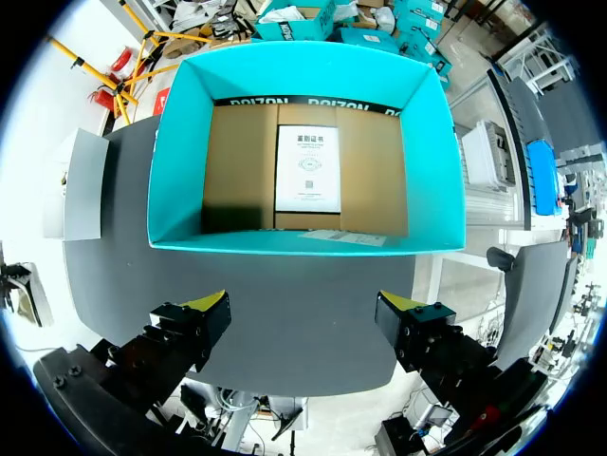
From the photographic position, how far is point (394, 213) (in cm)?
35.0

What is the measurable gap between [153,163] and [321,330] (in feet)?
1.288

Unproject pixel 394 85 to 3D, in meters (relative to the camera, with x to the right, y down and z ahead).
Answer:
(0.156, -0.246, 0.261)

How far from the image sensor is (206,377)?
0.349 meters

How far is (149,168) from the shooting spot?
1.122 ft

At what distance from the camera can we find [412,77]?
23.2cm

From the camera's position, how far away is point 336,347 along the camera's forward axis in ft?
1.161

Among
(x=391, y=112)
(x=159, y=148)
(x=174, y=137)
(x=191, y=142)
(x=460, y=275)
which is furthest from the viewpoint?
(x=460, y=275)

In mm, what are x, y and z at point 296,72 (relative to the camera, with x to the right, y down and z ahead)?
(-14, -250, 257)

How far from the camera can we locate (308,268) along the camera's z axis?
0.350m

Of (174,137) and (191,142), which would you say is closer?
(174,137)

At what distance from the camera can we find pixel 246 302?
34.9cm

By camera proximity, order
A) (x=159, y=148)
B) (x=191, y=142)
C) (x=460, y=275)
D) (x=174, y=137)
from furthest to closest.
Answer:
(x=460, y=275) > (x=191, y=142) > (x=174, y=137) > (x=159, y=148)

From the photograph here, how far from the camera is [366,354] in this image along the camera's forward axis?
1.168 ft

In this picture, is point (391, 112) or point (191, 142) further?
point (391, 112)

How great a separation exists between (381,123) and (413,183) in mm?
136

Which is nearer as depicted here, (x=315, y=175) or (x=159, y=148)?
(x=159, y=148)

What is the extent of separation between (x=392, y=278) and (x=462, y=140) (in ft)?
4.538

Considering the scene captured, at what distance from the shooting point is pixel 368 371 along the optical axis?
357mm

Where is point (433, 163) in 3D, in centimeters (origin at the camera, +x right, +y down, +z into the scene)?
(20.4, -9.8, 25.9)

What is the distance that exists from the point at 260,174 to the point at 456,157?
322mm

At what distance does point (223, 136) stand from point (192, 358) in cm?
38.0

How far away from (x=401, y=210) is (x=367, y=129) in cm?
16.9
